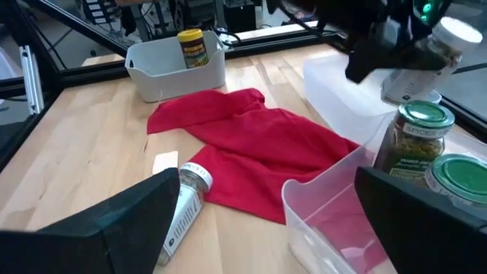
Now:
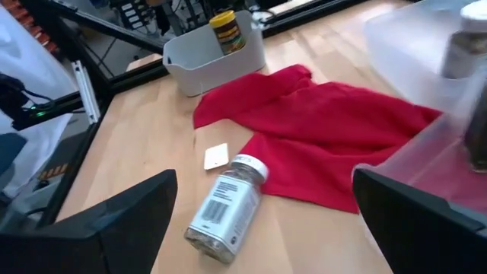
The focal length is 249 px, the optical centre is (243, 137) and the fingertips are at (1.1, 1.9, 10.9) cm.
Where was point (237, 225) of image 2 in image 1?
[177, 228]
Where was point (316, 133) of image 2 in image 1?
[260, 151]
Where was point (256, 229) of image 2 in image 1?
[195, 233]
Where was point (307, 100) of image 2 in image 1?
[256, 121]
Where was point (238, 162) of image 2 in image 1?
[187, 169]
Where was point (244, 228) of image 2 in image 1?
[183, 231]
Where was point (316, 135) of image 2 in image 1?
[260, 152]
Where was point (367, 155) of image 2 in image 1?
[298, 174]
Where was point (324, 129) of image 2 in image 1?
[267, 148]
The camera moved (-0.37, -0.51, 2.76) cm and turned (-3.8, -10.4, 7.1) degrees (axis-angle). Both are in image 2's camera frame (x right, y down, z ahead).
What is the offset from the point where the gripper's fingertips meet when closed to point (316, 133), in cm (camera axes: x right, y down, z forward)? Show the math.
Same point in image 1: (260, 151)
Lens distortion: small
Without the rotation = (260, 151) rotated by (3.8, 10.4, -7.1) degrees = (307, 130)
Shift in x = 307 − 316 = -9 px, too small to triangulate
Estimated depth ≈ 30.7 cm
Right of the camera = (x − centre x) × depth / focal length = (316 − 243) × 30.7 / 249 = 9.0 cm
Down from the camera = (y − centre y) × depth / focal length = (133 − 137) × 30.7 / 249 = -0.5 cm
From the fingertips = (right, down, depth) − fingertips = (9.0, -0.5, 30.7) − (1.1, 1.9, 10.9) = (7.9, -2.4, 19.8) cm
Between the fingers? no
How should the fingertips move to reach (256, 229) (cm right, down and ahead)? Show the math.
Same point in image 1: (195, 233)
Lens distortion: small
Without the rotation = (195, 233) rotated by (3.8, 10.4, -7.1) degrees = (252, 216)
Shift in y = 216 − 229 = -13 px
Pixels from centre = 216 − 137 = 79 px
Depth = (focal length × move down − pixels from centre × move ahead) / shift = (249 × (-0.51) − 79 × 2.76) / (-13) = (-126.99 − 218.04) / (-13) = -345.03 / (-13) = 26.5 cm
Right of the camera = (x − centre x) × depth / focal length = (256 − 243) × 26.5 / 249 = 1.4 cm
Down from the camera = (y − centre y) × depth / focal length = (229 − 137) × 26.5 / 249 = 9.8 cm
From the fingertips = (right, down, depth) − fingertips = (1.4, 9.8, 26.5) − (1.1, 1.9, 10.9) = (0.3, 7.9, 15.6) cm
Between the fingers? no
